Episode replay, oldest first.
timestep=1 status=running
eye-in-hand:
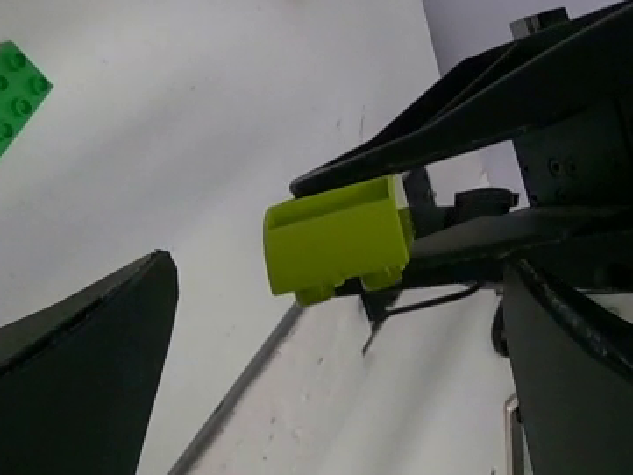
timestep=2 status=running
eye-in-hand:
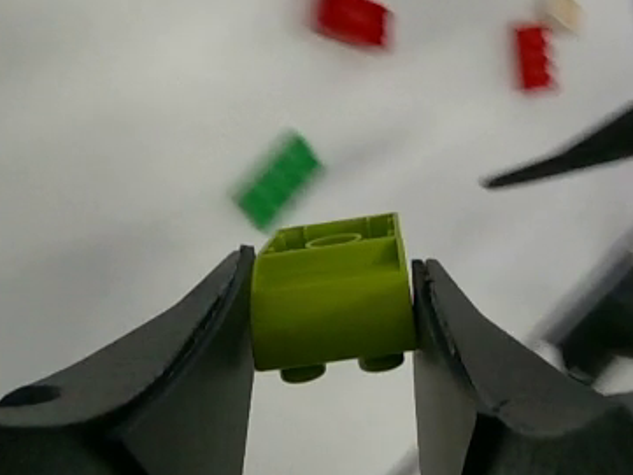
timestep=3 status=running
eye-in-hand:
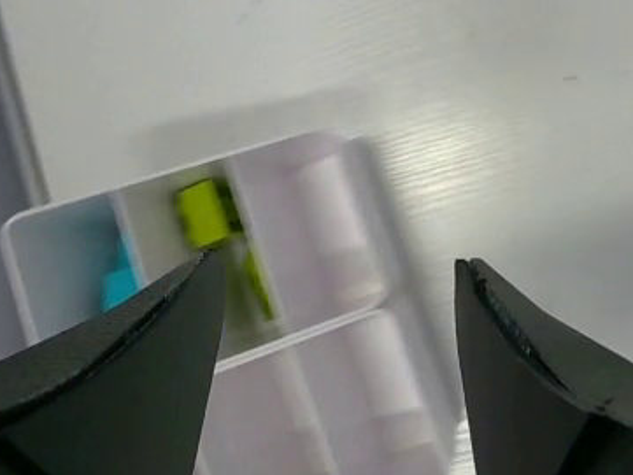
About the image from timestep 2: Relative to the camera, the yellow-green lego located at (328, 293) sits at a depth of thirteen centimetres.
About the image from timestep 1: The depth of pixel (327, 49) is sixty-one centimetres.
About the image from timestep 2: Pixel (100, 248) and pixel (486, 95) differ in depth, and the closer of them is pixel (100, 248).
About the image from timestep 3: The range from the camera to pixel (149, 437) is eleven centimetres.
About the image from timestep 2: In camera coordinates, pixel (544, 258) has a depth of sixty-five centimetres.
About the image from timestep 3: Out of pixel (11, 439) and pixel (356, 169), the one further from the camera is pixel (356, 169).
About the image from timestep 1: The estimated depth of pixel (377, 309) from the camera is sixty-seven centimetres.
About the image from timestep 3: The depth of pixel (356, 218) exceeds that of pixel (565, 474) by thirty-four centimetres.
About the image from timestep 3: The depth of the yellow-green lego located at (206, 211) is thirty-seven centimetres.
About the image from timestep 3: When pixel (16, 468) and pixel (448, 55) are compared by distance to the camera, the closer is pixel (16, 468).
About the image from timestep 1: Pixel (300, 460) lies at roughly fifty-seven centimetres from the camera.
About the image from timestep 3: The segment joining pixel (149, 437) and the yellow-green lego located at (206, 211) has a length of twenty-seven centimetres.
